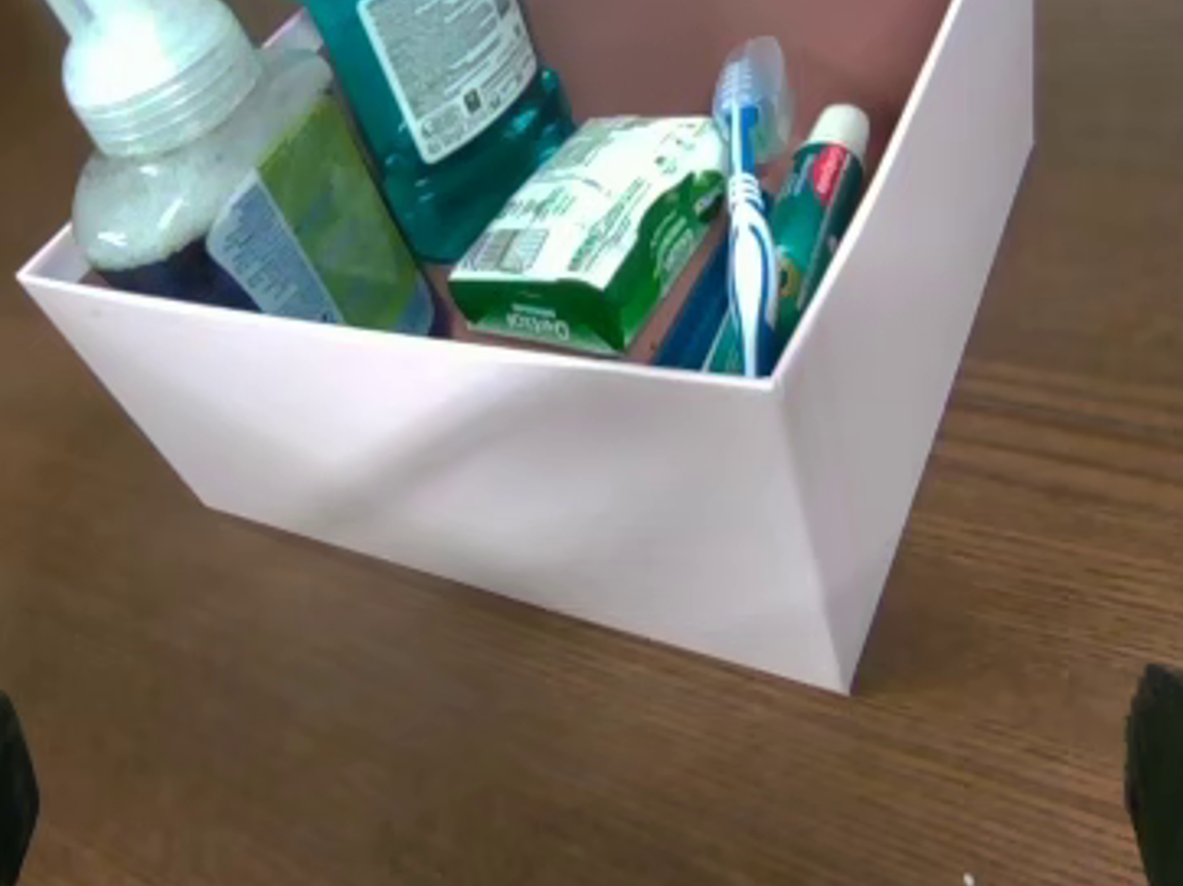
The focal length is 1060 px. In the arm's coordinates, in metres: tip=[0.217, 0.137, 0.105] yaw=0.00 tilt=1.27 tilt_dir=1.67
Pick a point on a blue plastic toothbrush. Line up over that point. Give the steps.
Blue plastic toothbrush: pixel (753, 99)
Where the gripper would land: below the image
Gap right in the image ≈ 0.041 m
Gap up in the image ≈ 0.231 m
Image right, in the arm's axes = (cos(yaw), sin(yaw)) = (cos(0.00), sin(0.00)) = (1.000, 0.000)
Image up, in the arm's axes = (-sin(yaw), cos(yaw)) = (0.000, 1.000)
Move = gap right × image right + gap up × image up = 0.041 × (1.000, 0.000) + 0.231 × (0.000, 1.000) = (0.041, 0.231) m
New position = tip + move = (0.217, 0.137) + (0.041, 0.231) = (0.258, 0.368) m
Length of the move = √(0.041² + 0.231²) = 0.235 m
Lined up before moving (within 0.02 m)? 0.235 ≥ 0.02, so no
